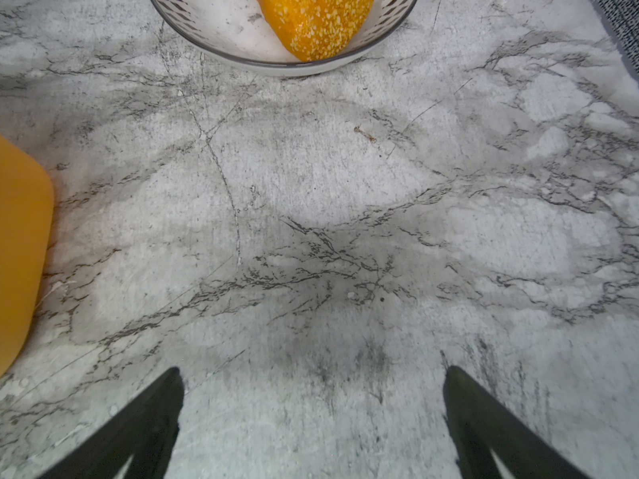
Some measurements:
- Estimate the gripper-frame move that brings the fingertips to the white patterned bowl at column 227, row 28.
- 2.9 in to the left / 5.1 in up / 8.0 in forward.
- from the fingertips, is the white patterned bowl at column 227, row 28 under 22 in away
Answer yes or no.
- Yes.
